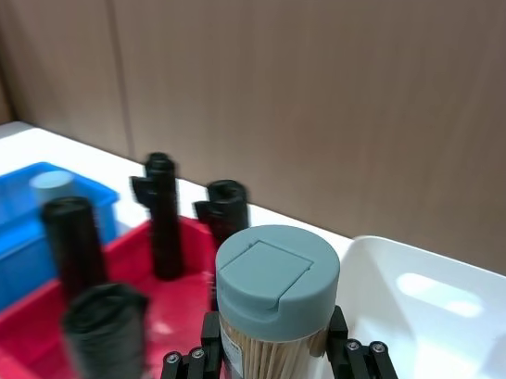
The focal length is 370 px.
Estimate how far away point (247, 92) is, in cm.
54.0
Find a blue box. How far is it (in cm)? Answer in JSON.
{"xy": [11, 262], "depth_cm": 38.9}
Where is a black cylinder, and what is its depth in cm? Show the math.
Location: (67, 216)
Opposite edges: (52, 252), (98, 238)
Size in the image = sqrt((98 - 52)^2 + (252 - 238)^2) = 48 px
True size ≈ 4.0 cm
Depth = focal length * true size / size in the image = 370 * 4.0 / 48 = 30.8 cm
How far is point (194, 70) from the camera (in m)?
0.569
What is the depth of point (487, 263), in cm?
48.4
